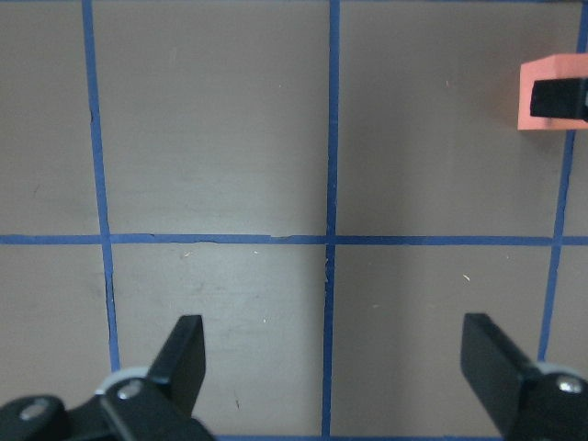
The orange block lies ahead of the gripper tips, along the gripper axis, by 241 mm.
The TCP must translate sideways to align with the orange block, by 202 mm to the right.
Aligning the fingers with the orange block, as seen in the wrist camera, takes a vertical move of 123 mm up.
